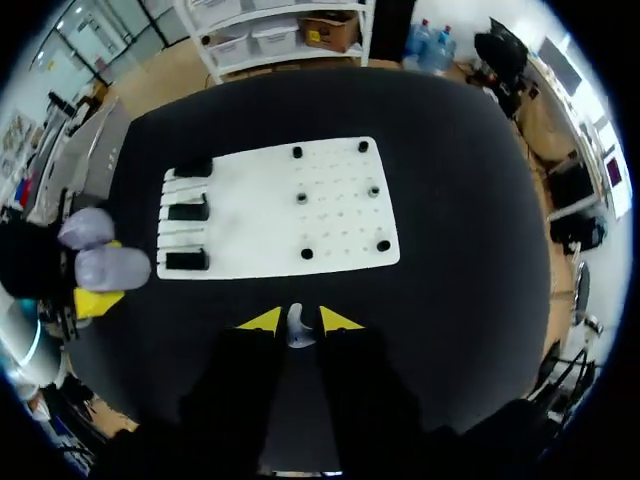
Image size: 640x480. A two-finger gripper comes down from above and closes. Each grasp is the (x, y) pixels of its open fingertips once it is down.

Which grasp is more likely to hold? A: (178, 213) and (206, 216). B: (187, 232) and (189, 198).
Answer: B

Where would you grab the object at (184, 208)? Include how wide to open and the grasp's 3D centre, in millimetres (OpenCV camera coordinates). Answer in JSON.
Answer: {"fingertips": [[194, 231], [195, 198]], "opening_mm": 43, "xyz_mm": [-136, -22, 230]}

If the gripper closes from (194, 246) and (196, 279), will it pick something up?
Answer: Yes

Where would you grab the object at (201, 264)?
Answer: [[194, 244], [195, 280]]

